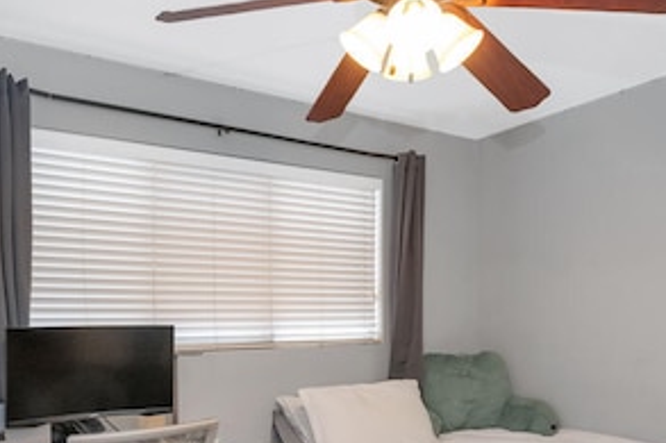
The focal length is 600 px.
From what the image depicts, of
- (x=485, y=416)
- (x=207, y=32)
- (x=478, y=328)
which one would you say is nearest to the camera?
(x=207, y=32)

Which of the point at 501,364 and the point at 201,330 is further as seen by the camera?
the point at 501,364

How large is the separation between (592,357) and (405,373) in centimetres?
102

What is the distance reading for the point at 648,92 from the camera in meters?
3.10

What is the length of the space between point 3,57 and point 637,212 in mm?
2993

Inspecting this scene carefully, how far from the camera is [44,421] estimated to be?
2.21m

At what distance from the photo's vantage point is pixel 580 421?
10.2 feet

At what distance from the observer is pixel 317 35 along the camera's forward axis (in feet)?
8.59

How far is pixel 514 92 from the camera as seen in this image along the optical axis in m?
2.02

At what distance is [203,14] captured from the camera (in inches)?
66.5

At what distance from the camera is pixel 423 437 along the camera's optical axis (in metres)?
2.79

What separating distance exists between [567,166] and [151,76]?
226 cm

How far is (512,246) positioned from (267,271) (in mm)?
1563

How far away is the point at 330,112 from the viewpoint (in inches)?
88.7

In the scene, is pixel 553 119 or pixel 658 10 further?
pixel 553 119

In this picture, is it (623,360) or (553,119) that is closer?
(623,360)

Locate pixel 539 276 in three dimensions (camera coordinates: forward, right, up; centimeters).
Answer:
(349, 123, -34)

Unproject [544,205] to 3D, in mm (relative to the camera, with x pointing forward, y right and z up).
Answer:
(3549, 1250, 71)

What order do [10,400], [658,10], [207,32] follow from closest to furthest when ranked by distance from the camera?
[658,10] → [10,400] → [207,32]

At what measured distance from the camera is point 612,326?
3048mm

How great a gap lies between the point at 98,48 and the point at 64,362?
4.46ft

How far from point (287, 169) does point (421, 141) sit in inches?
37.9

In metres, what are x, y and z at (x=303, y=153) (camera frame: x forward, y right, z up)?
(3.31, -0.15, 0.34)
